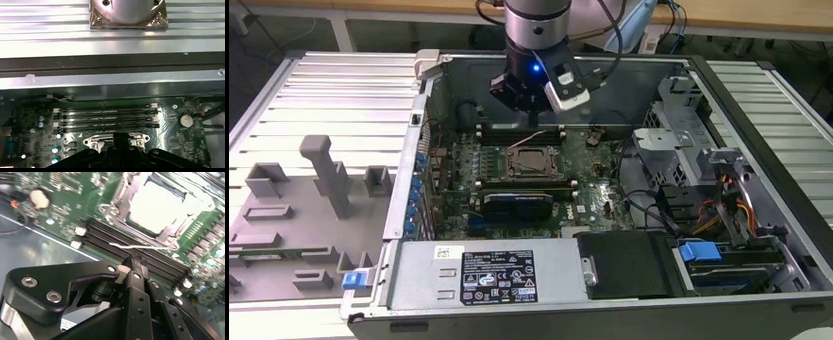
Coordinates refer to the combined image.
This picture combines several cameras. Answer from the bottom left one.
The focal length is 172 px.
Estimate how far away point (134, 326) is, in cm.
7.1
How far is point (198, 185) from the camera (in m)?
0.157
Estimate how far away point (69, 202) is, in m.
0.188
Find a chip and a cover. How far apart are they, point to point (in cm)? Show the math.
Chip: pixel (157, 205), depth ≈ 16.9 cm
Cover: pixel (121, 192), depth ≈ 16.8 cm
Offset across the image ≈ 3.8 cm
Depth offset = 16.9 - 16.8 = 0.1 cm
Distance = sqrt(offset across the image^2 + depth offset^2) = sqrt(3.8^2 + 0.1^2) = 3.8 cm
